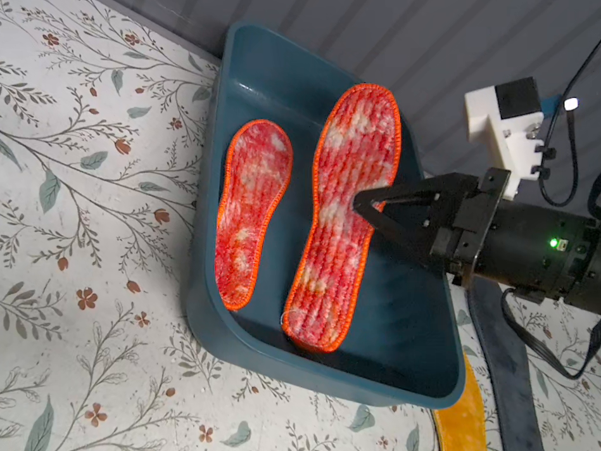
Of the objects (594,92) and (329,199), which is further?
(594,92)

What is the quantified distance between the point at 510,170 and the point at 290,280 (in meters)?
0.184

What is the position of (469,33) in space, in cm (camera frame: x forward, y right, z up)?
(58.0, 17.9, 20.2)

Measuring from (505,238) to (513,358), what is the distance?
0.968ft

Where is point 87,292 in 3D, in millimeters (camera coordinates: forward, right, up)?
(285, -157, -46)

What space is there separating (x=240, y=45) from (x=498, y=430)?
471 mm

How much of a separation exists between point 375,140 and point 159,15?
31.0 centimetres

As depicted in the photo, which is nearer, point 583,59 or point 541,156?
point 541,156

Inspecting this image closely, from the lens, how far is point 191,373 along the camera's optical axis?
12.16 inches

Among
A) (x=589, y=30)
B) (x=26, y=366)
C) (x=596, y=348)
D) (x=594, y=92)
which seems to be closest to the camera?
(x=26, y=366)

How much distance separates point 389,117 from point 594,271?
0.181 m

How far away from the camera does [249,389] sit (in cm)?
33.6

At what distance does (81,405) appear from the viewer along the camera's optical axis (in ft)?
0.808

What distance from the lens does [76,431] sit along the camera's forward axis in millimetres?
237

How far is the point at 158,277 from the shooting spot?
33.0 cm

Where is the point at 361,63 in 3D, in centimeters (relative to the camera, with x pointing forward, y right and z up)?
(59.5, 6.5, 18.7)

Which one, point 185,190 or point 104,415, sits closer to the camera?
point 104,415

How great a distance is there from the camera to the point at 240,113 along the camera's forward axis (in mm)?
491

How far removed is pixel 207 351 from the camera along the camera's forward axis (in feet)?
1.012

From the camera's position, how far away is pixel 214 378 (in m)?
0.320

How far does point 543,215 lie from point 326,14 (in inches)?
13.00

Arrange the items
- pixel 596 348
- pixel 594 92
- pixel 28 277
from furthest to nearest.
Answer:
pixel 596 348
pixel 594 92
pixel 28 277

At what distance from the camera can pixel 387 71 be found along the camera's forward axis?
606 mm
